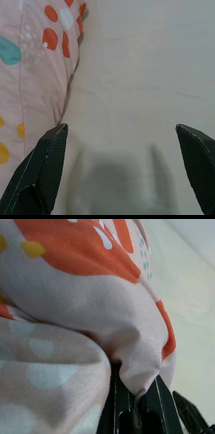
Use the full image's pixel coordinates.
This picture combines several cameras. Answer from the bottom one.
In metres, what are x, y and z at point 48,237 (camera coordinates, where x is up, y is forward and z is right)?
(0.032, 0.068, -0.021)

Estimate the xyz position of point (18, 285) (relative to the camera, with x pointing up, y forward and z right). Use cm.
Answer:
(1.5, 7.0, -3.3)

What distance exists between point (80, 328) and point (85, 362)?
0.014m

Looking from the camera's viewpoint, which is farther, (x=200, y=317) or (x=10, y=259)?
(x=200, y=317)

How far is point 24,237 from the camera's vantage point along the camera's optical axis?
65 millimetres

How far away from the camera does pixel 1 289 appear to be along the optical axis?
7.4cm

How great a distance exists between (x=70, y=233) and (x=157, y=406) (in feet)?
0.240

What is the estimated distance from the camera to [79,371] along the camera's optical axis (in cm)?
6.2

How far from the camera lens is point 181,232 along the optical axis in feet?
2.590

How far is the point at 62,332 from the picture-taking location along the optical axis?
7.1 centimetres

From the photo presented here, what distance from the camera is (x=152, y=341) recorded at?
0.073 m

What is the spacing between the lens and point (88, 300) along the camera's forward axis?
0.069 m

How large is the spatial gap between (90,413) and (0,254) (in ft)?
0.209

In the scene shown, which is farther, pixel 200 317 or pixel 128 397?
pixel 200 317

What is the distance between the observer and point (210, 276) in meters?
0.894

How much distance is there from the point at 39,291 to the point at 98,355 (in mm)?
32
